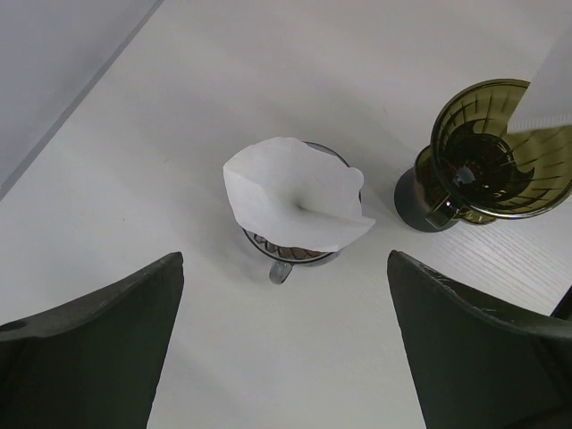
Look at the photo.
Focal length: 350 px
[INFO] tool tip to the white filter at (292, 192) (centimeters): 20.9
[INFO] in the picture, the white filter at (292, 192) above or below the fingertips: above
